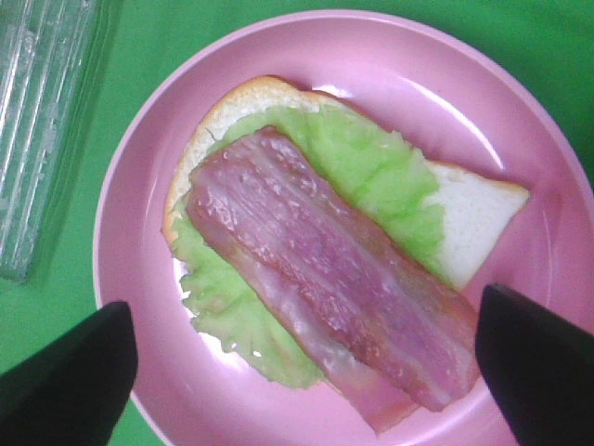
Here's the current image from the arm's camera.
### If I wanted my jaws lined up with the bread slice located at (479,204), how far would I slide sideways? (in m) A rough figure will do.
right: 0.07 metres

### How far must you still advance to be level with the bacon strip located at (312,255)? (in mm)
66 millimetres

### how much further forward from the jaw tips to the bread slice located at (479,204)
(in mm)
65 millimetres

